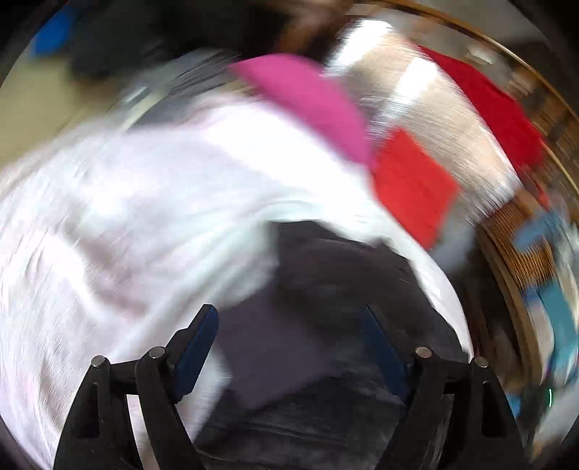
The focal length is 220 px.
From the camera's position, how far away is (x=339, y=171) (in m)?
0.483

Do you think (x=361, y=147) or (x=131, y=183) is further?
(x=361, y=147)

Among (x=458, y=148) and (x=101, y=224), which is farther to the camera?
(x=458, y=148)

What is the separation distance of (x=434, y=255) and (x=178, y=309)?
1.210 metres

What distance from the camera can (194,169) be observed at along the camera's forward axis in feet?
1.007

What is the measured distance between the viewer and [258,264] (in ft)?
0.804

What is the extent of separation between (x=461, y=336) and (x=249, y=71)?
0.932 meters

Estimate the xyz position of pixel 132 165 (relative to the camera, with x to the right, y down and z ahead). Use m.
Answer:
(-0.222, -0.118, 0.243)

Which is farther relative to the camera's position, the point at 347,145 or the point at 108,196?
the point at 347,145

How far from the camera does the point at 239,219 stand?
276mm

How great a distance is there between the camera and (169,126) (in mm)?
353

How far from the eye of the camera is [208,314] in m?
0.096

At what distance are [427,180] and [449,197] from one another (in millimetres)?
148

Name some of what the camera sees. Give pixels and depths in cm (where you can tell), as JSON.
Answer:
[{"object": "white sheet", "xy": [126, 216], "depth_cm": 19.6}, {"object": "black jacket", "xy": [344, 289]}]

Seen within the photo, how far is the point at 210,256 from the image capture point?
216mm

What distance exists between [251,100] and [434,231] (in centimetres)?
84.8

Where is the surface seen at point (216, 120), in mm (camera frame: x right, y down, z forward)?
(-155, -275, 404)

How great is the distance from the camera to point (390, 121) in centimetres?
72.0
